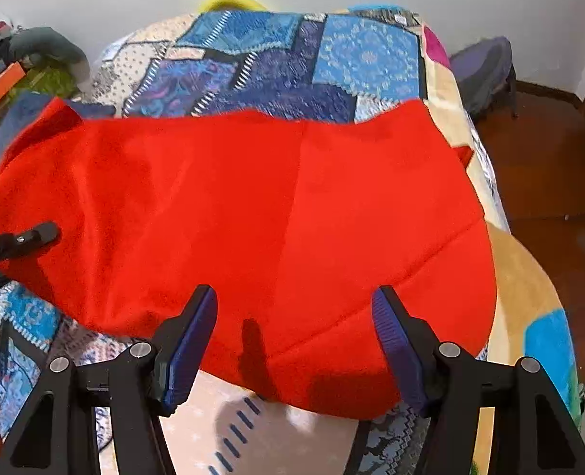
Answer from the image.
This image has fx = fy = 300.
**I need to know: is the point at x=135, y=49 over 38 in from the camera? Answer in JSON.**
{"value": false}

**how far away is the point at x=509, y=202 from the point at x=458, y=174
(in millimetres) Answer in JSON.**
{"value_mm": 953}

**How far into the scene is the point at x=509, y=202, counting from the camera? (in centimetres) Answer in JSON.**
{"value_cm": 85.6}

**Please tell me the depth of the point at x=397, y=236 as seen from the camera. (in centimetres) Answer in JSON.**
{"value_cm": 16.8}

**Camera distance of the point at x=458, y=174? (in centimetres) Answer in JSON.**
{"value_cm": 18.2}

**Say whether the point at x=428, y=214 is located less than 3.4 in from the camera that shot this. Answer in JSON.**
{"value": false}

